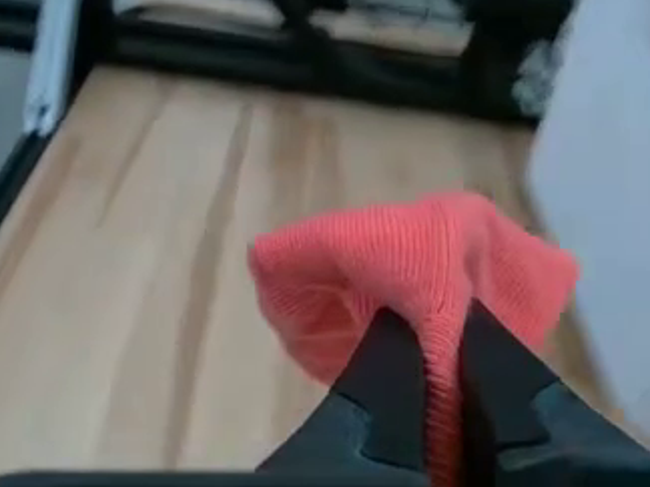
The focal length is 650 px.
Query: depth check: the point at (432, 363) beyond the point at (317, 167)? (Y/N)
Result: N
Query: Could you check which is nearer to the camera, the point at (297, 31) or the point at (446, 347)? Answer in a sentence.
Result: Of the point at (297, 31) and the point at (446, 347), the one in front from the camera's view is the point at (446, 347).
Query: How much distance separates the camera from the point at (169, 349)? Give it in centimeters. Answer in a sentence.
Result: The distance between the lens and the point at (169, 349) is 37.8cm.
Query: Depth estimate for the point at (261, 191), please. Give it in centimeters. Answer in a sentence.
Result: The camera sees the point at (261, 191) at a depth of 49.5cm.
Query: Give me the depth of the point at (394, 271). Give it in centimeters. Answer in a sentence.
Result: The camera's distance to the point at (394, 271) comes out to 10.1cm.
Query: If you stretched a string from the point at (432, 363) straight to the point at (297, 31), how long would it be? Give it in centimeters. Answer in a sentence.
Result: The distance separating the point at (432, 363) and the point at (297, 31) is roughly 51.4cm.
